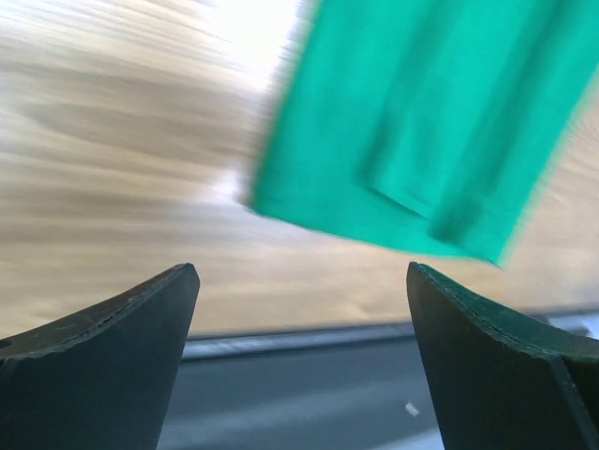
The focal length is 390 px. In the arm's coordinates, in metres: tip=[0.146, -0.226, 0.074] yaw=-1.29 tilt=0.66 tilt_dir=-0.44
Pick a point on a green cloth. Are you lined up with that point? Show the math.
Green cloth: pixel (431, 100)
Spot straight below the gripper: (246, 215)
Gap right in the picture ≈ 0.115 m
Gap up in the picture ≈ 0.053 m
Picture right, in the arm's axes = (cos(yaw), sin(yaw)) = (cos(-1.29), sin(-1.29)) = (0.277, -0.961)
Picture up, in the arm's axes = (-sin(yaw), cos(yaw)) = (0.961, 0.277)
Move = gap right · picture right + gap up · picture up = 0.115 · (0.277, -0.961) + 0.053 · (0.961, 0.277) = (0.083, -0.096) m
Target = tip + move = (0.146, -0.226) + (0.083, -0.096) = (0.229, -0.322) m
Distance to move = √(0.083² + (-0.096)²) = 0.127 m
Lined up (within 0.02 m)? 0.127 ≥ 0.02, so no
